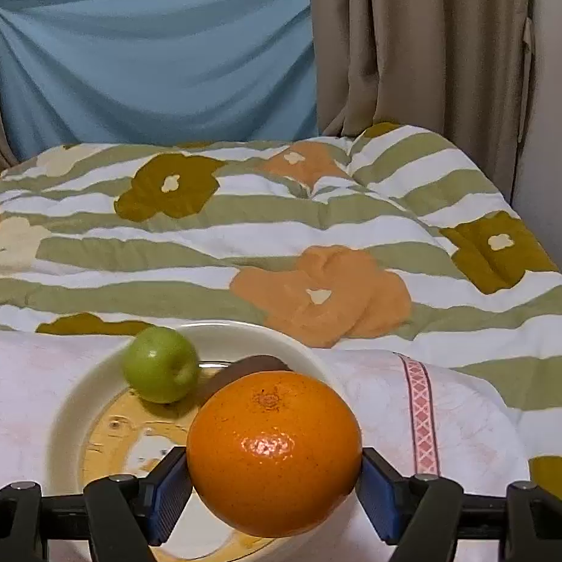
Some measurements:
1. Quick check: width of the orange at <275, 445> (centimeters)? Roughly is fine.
5 centimeters.
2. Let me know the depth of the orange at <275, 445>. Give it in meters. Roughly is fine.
0.12 meters.
